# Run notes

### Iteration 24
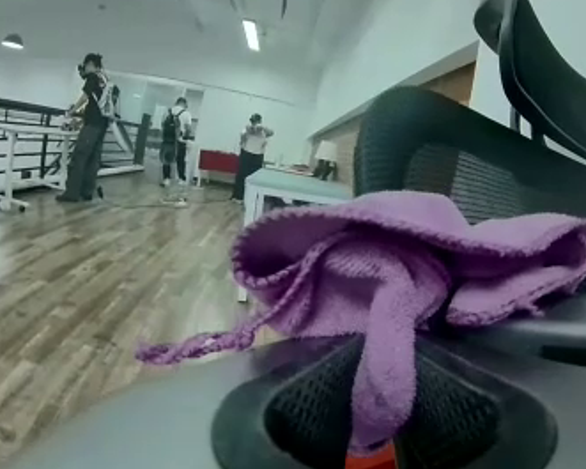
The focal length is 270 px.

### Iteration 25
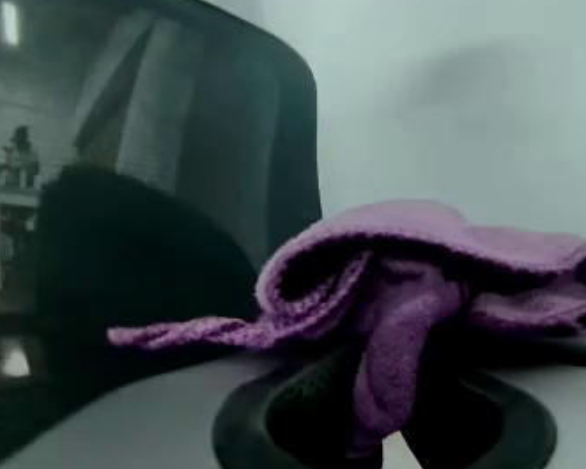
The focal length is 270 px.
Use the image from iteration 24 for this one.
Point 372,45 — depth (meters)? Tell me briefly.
Point 372,45 sits 1.727 metres from the camera.

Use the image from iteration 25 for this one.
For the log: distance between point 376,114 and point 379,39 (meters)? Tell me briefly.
The straight-line distance between point 376,114 and point 379,39 is 0.141 metres.

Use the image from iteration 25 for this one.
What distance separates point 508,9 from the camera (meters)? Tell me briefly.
The depth of point 508,9 is 0.248 metres.

